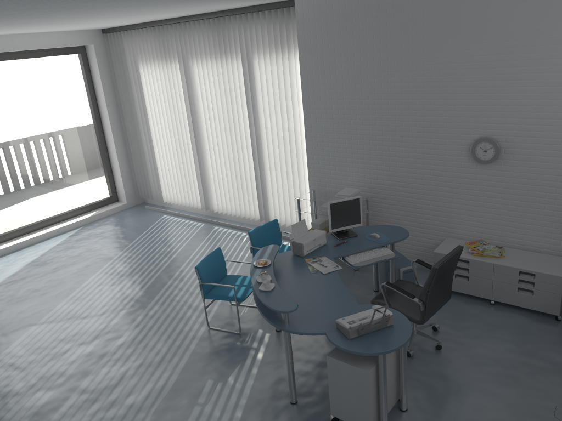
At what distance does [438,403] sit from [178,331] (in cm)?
265

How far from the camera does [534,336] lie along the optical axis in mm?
4448

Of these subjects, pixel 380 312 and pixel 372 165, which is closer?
pixel 380 312

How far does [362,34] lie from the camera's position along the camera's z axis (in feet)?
17.8

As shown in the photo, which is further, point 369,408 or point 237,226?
point 237,226

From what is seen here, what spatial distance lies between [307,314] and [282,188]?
3.37 m

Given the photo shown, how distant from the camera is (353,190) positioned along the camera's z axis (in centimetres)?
592

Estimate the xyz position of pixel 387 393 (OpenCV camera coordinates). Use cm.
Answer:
(79, 135, 358)

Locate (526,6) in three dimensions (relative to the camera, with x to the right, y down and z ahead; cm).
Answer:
(221, -184, 437)

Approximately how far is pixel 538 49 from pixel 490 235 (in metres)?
1.93

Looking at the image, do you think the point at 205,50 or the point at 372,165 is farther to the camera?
the point at 205,50

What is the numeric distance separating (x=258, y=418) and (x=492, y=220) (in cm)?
318

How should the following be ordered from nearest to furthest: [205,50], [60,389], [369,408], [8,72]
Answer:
[369,408]
[60,389]
[205,50]
[8,72]

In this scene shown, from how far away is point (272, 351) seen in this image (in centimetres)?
462

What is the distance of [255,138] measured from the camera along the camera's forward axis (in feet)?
23.2

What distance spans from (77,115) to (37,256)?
8.65ft

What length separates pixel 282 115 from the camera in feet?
21.5

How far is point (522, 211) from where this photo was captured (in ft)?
16.3

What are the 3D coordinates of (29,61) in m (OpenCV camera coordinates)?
(-4.04, -2.39, 7.81)

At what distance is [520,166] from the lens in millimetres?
4838

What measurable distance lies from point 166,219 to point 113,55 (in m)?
2.97

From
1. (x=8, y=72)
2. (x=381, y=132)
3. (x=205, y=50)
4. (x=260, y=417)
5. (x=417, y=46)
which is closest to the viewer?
(x=260, y=417)

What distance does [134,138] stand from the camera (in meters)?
8.83
